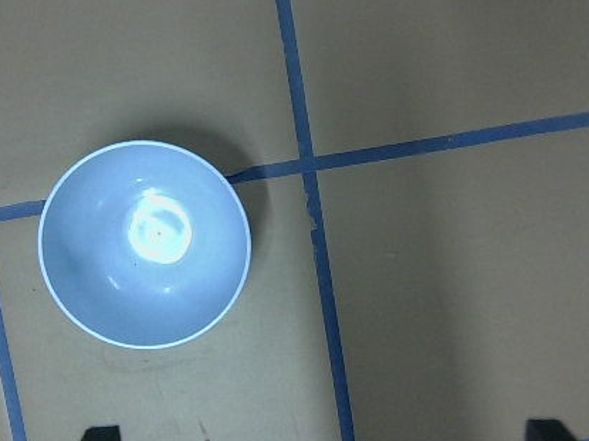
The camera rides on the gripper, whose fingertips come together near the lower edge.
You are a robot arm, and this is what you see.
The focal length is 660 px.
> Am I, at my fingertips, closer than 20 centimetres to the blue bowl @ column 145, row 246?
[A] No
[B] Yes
[A] No
